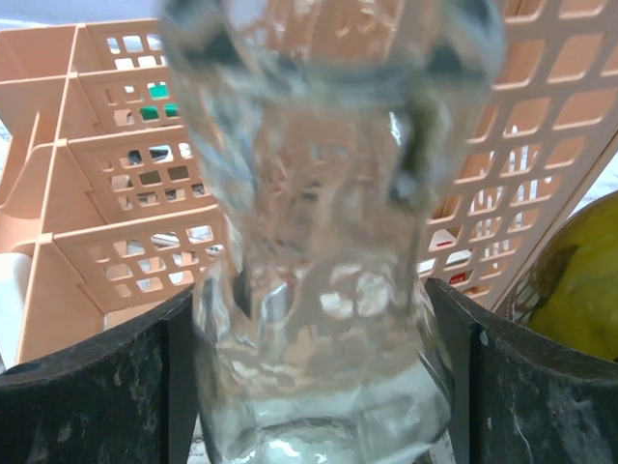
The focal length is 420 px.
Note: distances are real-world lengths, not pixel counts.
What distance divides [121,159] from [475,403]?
0.281 m

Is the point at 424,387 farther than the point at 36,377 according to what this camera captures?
Yes

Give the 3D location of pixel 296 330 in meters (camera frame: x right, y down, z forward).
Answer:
(-0.003, 0.023, 0.099)

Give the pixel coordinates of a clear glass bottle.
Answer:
(322, 194)

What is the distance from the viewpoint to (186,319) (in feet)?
0.389

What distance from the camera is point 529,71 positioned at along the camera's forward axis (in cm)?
12.3

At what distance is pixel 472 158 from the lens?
0.150m

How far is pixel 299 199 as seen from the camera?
3.71 inches

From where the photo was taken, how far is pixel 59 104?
1.112 ft

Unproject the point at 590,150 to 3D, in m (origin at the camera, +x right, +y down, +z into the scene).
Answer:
(0.111, -0.032, 0.156)

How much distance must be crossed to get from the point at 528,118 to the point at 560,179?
0.148 ft

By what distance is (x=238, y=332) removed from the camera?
0.101m

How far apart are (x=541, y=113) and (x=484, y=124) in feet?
0.073

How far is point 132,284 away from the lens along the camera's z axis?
0.278 metres

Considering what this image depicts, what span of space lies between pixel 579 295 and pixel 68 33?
43.4cm

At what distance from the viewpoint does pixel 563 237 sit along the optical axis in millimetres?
114

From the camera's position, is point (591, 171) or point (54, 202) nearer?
point (591, 171)

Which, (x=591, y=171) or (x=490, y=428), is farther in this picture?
(x=591, y=171)
